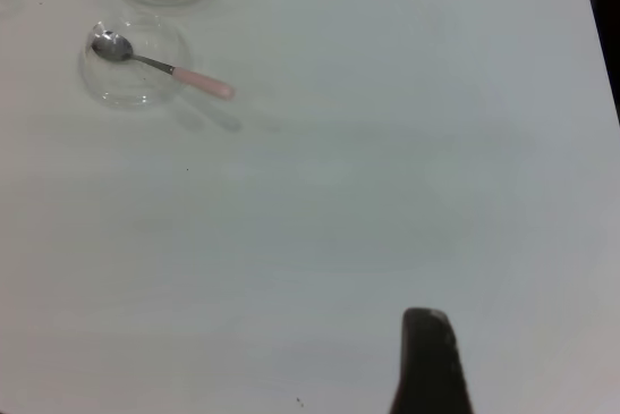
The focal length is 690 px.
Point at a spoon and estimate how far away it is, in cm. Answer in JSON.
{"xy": [109, 45], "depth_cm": 56.6}
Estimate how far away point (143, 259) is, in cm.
48.5
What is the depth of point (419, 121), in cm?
55.0
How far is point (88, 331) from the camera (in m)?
0.46
